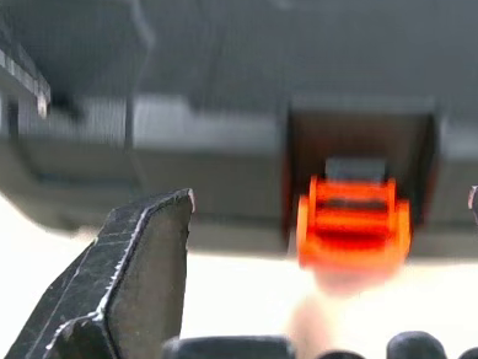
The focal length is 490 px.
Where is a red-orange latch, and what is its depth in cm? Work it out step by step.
Pixel: (353, 224)
Edge pixels: (297, 223), (409, 226)
Span in the image = sqrt((409 - 297)^2 + (226 - 223)^2) = 112 px
Actual span: about 3.2 cm
Distance = focal length * actual span / span in the image = 490 * 3.2 / 112 = 14.0 cm
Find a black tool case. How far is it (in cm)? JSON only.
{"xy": [223, 48], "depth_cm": 14.0}
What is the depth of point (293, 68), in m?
0.135
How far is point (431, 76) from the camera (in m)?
0.134
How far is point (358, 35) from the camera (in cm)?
14.4
